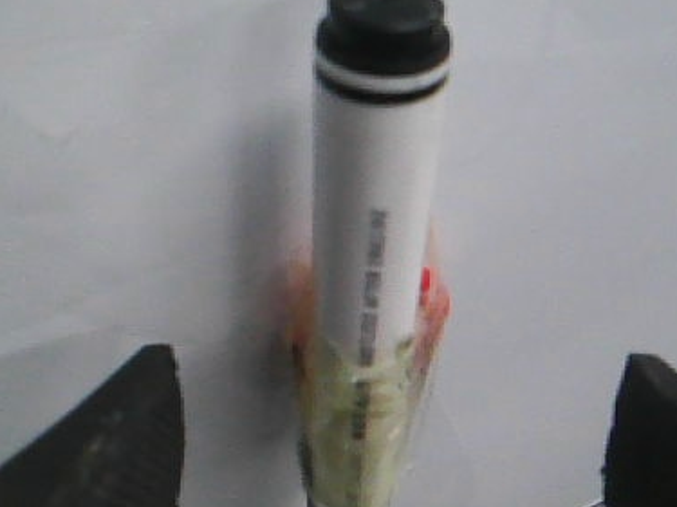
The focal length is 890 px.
From the hand camera's perspective, the marker at (376, 266) is offset from the gripper centerline by 1.9 centimetres up.
Seen from the wrist camera, the marker at (376, 266) is offset from the fingertips by 0.3 centimetres to the left.
